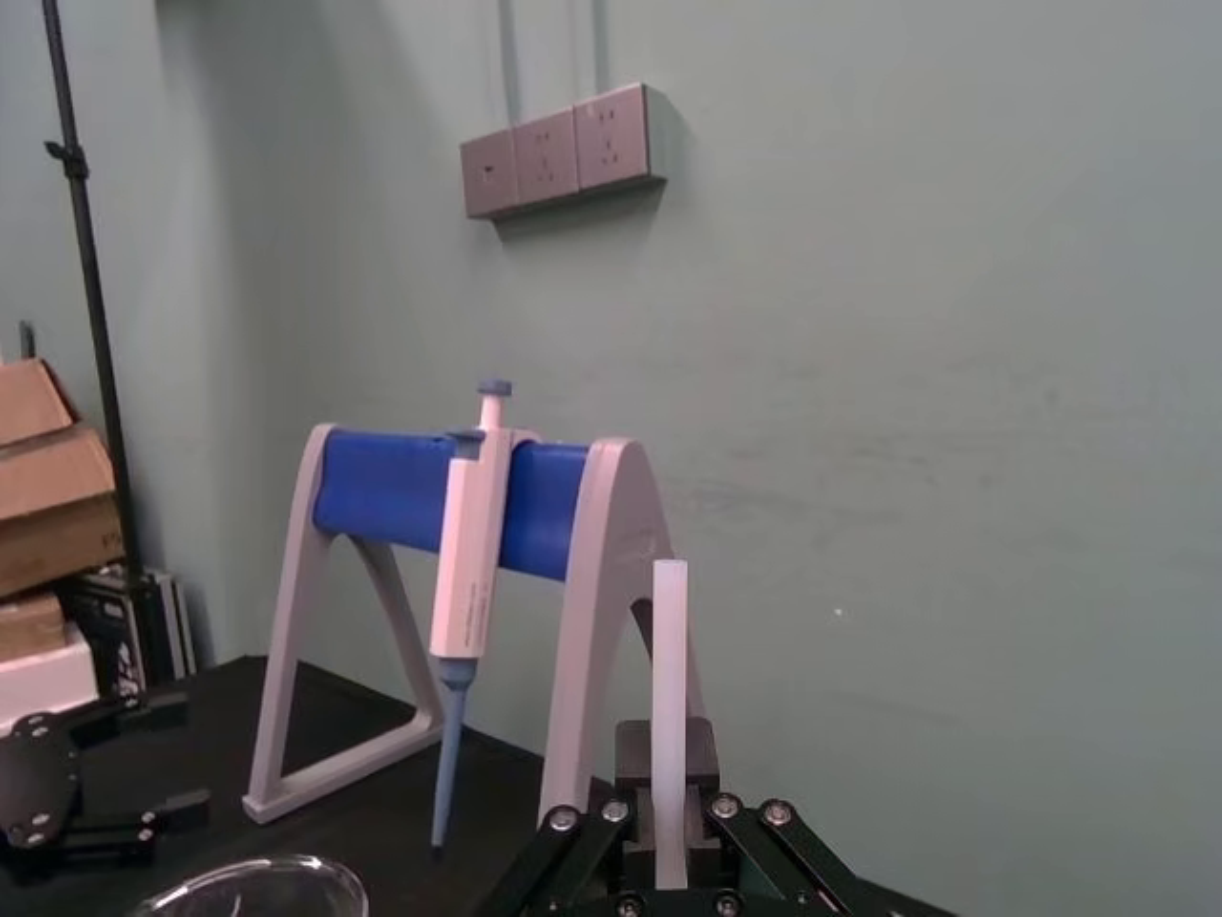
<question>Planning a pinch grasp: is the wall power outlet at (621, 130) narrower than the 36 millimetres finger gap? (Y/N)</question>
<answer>N.</answer>
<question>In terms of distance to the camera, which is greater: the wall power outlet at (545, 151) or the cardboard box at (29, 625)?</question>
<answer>The cardboard box is more distant.</answer>
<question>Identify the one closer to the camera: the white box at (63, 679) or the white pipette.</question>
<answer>That would be the white pipette.</answer>
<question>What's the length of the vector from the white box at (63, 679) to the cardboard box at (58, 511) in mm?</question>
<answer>I get 340 millimetres.</answer>
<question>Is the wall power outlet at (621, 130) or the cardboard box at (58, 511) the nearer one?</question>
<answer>I'd say the wall power outlet.</answer>
